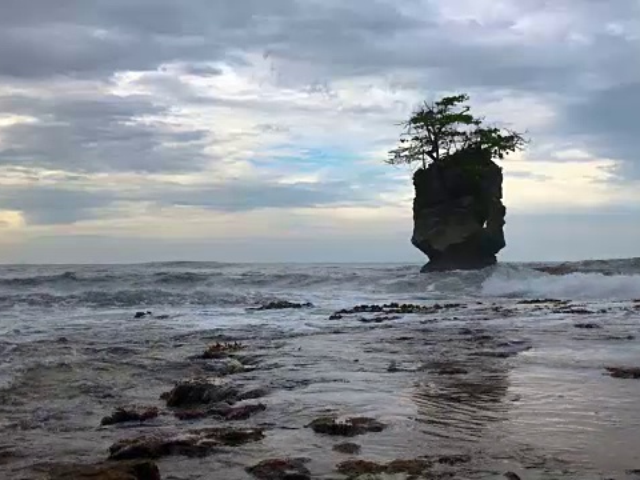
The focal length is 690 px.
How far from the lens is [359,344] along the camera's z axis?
13304 mm

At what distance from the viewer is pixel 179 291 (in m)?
36.0

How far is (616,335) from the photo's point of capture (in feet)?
44.5

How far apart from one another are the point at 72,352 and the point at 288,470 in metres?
8.78

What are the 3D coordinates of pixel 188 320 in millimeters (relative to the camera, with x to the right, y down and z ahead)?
(-3871, 2378, 20286)

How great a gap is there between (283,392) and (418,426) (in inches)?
93.0

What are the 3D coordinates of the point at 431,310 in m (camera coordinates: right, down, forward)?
(3.55, 2.24, 22.34)

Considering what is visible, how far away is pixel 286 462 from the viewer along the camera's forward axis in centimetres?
514

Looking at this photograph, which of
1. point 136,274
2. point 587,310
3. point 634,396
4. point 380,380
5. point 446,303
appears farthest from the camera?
point 136,274

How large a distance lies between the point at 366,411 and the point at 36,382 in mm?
5168

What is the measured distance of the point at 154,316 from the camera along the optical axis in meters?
21.6

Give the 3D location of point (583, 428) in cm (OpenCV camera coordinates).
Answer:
(226, 162, 606)

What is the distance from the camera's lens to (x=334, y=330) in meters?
16.8

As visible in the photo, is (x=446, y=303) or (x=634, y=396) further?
(x=446, y=303)

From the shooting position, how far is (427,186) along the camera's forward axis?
139 ft

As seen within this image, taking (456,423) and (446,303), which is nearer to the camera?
(456,423)

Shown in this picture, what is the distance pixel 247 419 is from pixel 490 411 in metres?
2.40

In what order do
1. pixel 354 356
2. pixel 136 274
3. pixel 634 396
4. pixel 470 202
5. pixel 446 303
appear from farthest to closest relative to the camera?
pixel 136 274 > pixel 470 202 > pixel 446 303 > pixel 354 356 > pixel 634 396

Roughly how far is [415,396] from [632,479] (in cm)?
328

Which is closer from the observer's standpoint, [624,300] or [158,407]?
[158,407]

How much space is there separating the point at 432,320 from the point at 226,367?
28.9 ft

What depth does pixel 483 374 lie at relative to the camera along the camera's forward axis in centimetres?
926

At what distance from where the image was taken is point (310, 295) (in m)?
33.4
